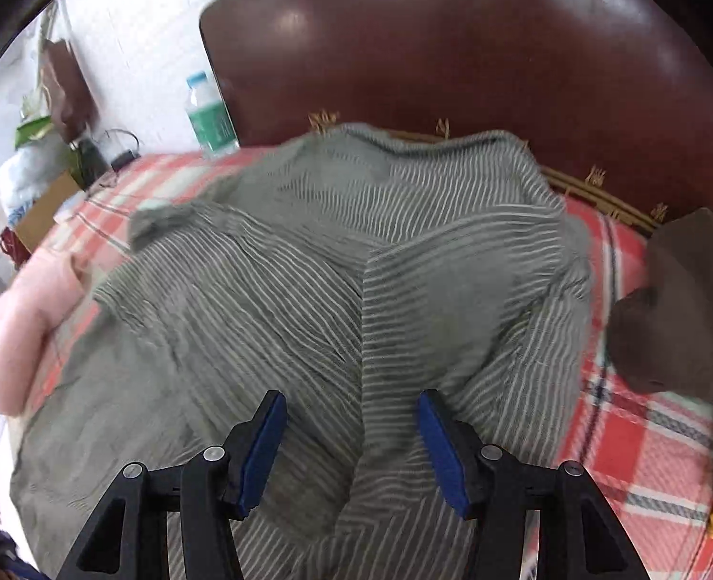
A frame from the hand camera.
By what amount is point (196, 187) deeper than point (371, 318) (mm)?
Answer: Around 207 millimetres
How far is point (474, 220) located from point (520, 308) (mm)?
Answer: Around 46 millimetres
At what distance from the camera does point (474, 220) appear (mm)?
Answer: Around 131 millimetres
